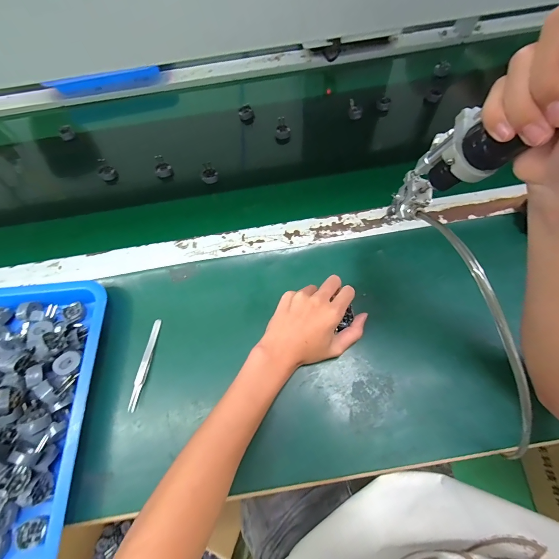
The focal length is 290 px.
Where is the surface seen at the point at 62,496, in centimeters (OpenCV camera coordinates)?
(-22.3, 22.3, 29.7)

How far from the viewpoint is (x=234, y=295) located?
1.365ft

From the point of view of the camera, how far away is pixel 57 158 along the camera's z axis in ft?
3.60

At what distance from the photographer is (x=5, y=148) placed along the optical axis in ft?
3.25

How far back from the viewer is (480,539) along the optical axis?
295 mm

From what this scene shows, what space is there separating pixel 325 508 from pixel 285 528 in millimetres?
75

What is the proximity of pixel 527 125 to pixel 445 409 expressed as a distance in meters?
0.30

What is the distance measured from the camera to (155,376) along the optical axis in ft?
1.22

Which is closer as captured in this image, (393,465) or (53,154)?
(393,465)

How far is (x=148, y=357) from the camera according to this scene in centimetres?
37.8

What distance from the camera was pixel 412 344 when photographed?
371 mm

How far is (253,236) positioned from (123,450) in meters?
0.32

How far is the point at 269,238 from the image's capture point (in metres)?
0.45

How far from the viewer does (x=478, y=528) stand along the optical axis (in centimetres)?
30.3

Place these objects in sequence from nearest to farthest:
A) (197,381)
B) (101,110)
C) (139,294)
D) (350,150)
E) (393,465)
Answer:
(393,465) → (197,381) → (139,294) → (101,110) → (350,150)

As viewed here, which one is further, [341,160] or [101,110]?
[341,160]

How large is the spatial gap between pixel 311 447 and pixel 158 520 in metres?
0.16

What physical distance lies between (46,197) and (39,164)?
0.535ft

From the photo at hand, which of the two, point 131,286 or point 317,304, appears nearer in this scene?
point 317,304

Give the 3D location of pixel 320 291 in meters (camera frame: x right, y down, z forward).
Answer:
(0.048, 0.014, 0.338)

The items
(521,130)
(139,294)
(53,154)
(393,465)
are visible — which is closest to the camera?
(521,130)

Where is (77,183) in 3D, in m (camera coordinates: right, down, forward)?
(-0.835, -0.396, 1.196)

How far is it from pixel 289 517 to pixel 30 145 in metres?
1.36
